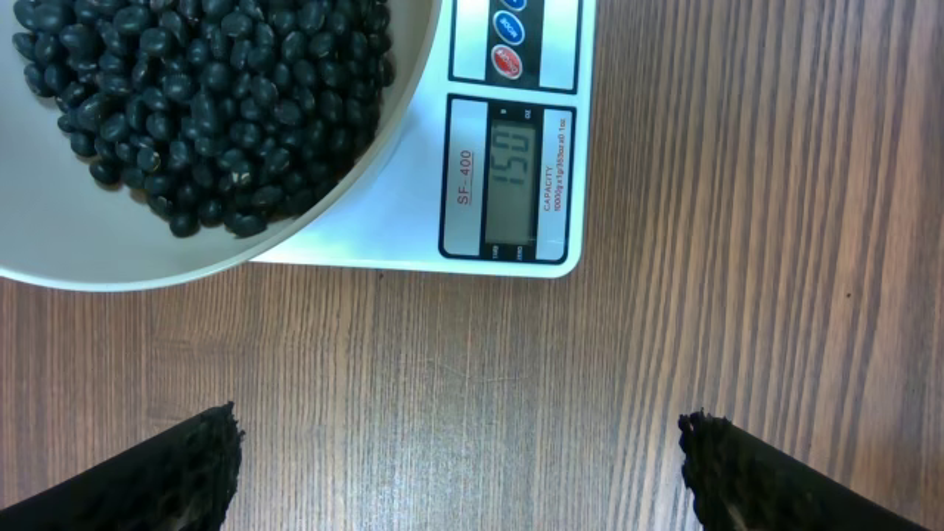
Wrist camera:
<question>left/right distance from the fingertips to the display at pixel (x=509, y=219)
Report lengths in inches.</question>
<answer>0.6 in to the right.</answer>
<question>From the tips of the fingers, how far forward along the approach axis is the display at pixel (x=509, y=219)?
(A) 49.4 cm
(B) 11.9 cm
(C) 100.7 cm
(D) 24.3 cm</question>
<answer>B</answer>
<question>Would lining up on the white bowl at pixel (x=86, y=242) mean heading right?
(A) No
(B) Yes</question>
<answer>A</answer>
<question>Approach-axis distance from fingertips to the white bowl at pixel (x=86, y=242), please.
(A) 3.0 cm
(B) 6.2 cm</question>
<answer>B</answer>
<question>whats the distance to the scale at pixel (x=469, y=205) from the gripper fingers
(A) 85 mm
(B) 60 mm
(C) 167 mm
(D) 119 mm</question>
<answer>D</answer>
